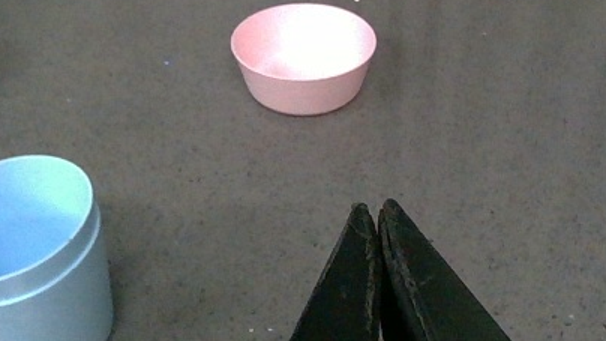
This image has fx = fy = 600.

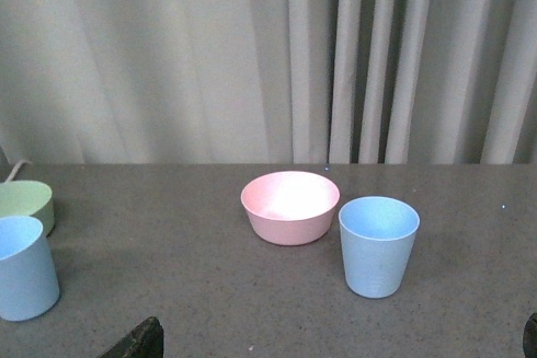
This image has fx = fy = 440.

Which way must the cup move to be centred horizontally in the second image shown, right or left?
left
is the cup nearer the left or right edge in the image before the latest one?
left
